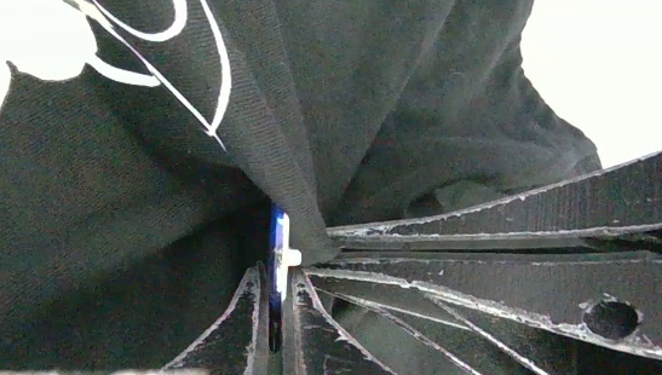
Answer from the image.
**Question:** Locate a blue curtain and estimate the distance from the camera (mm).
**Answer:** I'd need a view that shows the blue curtain, and this one doesn't.

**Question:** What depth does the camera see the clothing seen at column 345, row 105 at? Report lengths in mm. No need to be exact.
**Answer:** 161mm

